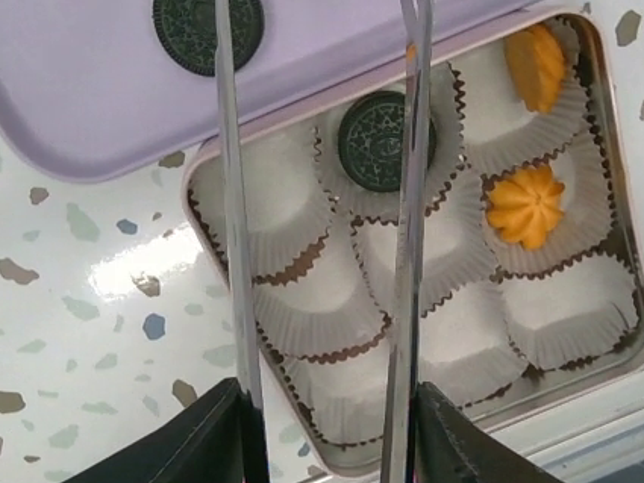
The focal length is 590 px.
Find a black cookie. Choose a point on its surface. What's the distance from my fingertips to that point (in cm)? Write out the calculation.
Where the fingertips would meet: pixel (328, 390), depth ≈ 14.8 cm
Black cookie: pixel (382, 141), depth ≈ 27.2 cm
Ahead = object depth - fingertip depth = 27.2 - 14.8 = 12.4 cm
Right of the fingertips ≈ 1.8 cm
Down from the fingertips ≈ -9.4 cm
Distance = √(ahead² + right² + down²) = √(12.4² + 1.8² + (-9.4)²) = 15.7 cm
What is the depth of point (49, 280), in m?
0.300
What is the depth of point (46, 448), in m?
0.341
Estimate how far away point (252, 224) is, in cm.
29.4
